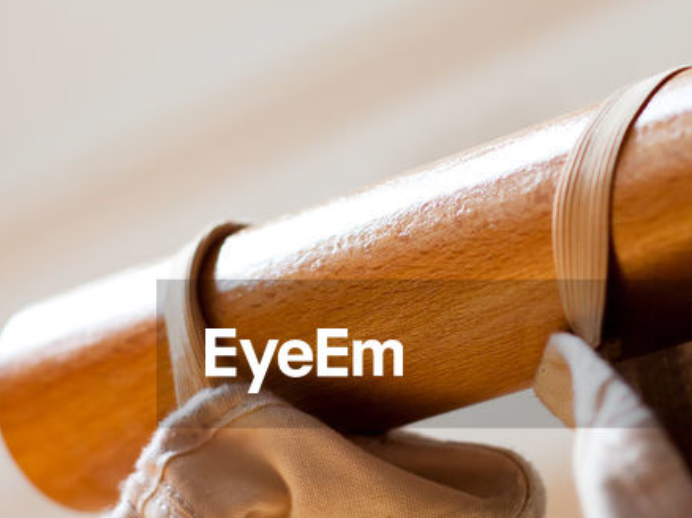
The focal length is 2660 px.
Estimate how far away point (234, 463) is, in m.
0.461
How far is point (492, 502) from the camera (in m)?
0.481
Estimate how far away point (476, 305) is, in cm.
43.9
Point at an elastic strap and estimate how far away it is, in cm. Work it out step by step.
Location: (594, 207)
Edge pixels: (567, 326), (624, 87)
Apparent span = sqrt((624 - 567)^2 + (326 - 87)^2) = 246 px
Real span: about 3.9 cm
Depth = focal length * real span / apparent span = 2660 * 3.9 / 246 = 42.2 cm
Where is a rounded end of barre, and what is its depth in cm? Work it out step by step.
Location: (82, 386)
Edge pixels: (54, 501), (108, 277)
Apparent span = sqrt((108 - 54)^2 + (501 - 277)^2) = 230 px
Real span: about 4.3 cm
Depth = focal length * real span / apparent span = 2660 * 4.3 / 230 = 49.7 cm
